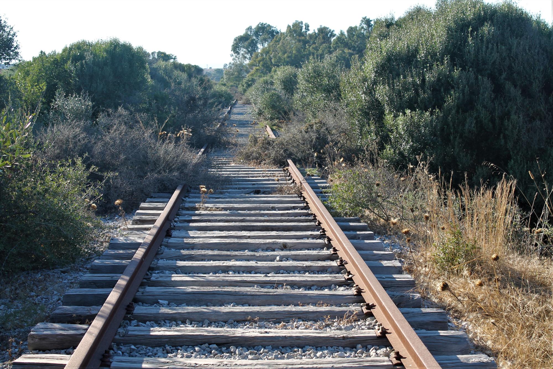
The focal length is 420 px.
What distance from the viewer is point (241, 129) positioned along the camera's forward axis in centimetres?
1812

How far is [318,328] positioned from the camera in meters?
3.44

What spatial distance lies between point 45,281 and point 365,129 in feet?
27.8

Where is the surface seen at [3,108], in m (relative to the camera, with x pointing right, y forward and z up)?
(-7.22, 11.23, 2.01)

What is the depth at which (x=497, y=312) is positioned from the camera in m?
3.88

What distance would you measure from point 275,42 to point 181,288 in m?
61.7

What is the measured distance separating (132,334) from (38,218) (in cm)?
236

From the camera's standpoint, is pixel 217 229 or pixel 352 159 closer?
pixel 217 229

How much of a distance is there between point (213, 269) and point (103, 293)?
114cm

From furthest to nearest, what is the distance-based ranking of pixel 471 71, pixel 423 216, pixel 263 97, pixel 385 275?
pixel 263 97 → pixel 471 71 → pixel 423 216 → pixel 385 275

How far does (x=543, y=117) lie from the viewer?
30.9ft

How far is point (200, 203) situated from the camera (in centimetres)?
682

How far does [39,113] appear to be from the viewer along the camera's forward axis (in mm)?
12875

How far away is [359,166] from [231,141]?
7.20 metres

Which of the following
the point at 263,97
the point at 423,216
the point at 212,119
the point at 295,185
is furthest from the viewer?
the point at 263,97

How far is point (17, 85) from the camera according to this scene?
13.8m

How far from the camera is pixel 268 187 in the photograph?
814cm

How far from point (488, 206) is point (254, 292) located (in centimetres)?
306

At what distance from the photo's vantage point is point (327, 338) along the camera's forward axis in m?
3.22

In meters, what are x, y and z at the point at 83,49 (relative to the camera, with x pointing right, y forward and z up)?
(-7.78, 17.06, 5.44)

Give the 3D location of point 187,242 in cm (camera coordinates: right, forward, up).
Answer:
(-108, 516, -71)

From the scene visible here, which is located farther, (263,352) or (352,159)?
(352,159)

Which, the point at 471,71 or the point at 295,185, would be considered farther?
the point at 471,71
